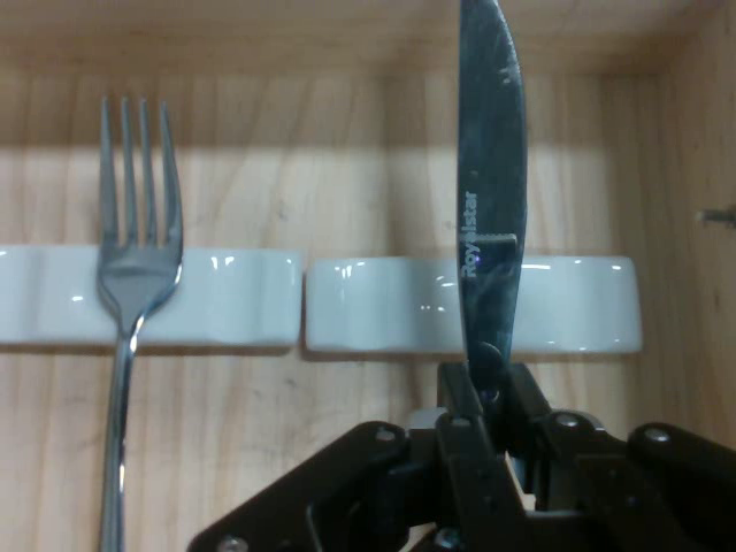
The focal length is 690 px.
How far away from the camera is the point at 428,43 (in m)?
0.23

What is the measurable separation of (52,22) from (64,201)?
0.195 ft

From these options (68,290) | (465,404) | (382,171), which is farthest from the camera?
(382,171)

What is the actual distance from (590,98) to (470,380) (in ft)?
0.44

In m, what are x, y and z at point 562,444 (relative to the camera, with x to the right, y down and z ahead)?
(0.036, 0.031, 0.129)

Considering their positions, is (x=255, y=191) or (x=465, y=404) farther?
(x=255, y=191)

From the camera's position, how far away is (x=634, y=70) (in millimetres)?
254

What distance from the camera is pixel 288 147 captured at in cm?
25.0

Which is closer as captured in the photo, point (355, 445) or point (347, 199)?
point (355, 445)

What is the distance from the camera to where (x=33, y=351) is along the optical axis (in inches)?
9.28

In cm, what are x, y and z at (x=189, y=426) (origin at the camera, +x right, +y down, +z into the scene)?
(-6.0, 5.0, 23.3)

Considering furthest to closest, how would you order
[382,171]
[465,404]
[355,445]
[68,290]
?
[382,171] > [68,290] > [465,404] > [355,445]

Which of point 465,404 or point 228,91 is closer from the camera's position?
point 465,404

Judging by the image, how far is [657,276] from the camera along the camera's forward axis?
0.24 metres

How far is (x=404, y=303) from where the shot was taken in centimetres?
23.2

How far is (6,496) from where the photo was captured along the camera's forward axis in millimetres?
228

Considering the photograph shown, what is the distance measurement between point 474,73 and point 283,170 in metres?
0.10

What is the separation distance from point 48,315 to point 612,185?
198mm

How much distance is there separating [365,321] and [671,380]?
105 millimetres

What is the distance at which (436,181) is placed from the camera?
250 mm

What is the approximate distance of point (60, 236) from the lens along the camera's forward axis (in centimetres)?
24.3

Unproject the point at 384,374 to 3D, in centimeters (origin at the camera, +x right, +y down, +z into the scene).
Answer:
(0.5, 3.4, 23.8)

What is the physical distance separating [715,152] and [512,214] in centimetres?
9.2
